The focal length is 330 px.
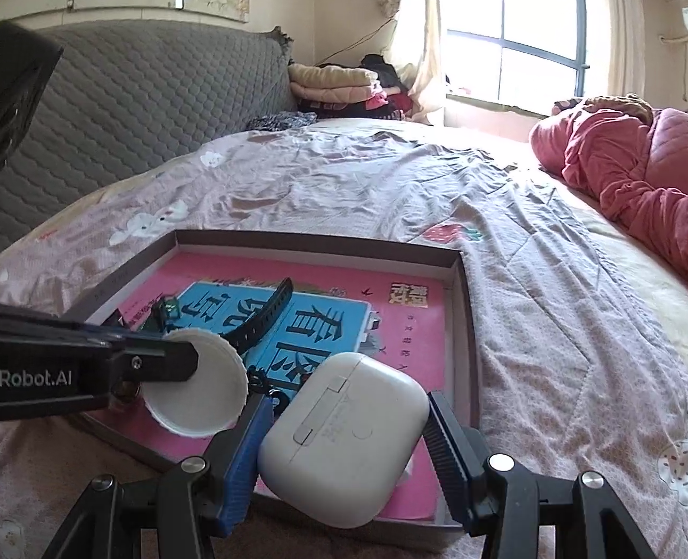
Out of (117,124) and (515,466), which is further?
(117,124)

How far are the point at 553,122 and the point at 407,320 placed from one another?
0.97 meters

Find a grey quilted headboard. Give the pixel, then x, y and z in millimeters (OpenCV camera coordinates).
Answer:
(139,102), at (-625, -569, 758)

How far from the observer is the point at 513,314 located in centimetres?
24.7

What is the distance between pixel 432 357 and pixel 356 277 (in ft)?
0.36

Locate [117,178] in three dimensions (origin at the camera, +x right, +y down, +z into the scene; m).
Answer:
(-0.639, -0.308, 0.737)

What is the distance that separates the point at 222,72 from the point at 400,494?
4.888 ft

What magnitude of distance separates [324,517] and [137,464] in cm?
12.8

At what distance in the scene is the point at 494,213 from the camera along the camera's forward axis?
1.499 ft

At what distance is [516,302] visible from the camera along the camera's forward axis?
262 millimetres

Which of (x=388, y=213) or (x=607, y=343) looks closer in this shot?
(x=607, y=343)

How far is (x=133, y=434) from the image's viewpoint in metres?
0.15

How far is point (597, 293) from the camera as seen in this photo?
11.07 inches

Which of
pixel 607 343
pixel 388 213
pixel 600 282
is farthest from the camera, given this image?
pixel 388 213

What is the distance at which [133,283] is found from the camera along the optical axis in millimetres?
277

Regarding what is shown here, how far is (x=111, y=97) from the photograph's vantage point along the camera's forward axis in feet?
2.14

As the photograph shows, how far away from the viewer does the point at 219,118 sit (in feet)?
3.73

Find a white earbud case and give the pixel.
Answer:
(346, 438)

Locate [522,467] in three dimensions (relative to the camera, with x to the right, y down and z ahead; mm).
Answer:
(47, 47, 65)
